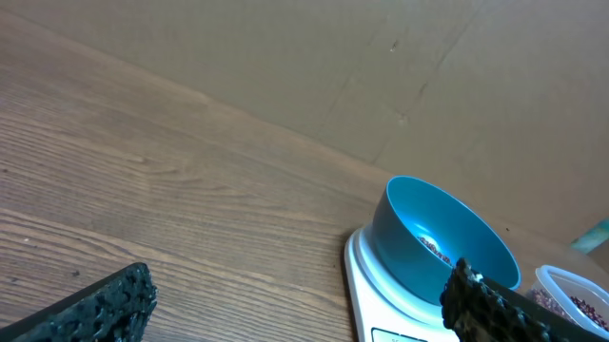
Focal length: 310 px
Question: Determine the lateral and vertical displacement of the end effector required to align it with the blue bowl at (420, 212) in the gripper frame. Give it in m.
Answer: Right by 0.158 m, down by 0.167 m

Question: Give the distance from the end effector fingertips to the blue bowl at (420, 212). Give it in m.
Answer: 0.370 m

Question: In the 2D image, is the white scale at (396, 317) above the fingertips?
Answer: No

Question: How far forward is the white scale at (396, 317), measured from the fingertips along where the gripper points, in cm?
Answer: 14.4 cm

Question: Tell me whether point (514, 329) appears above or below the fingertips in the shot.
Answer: Below

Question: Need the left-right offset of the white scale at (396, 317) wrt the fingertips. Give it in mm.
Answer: Right by 92 mm

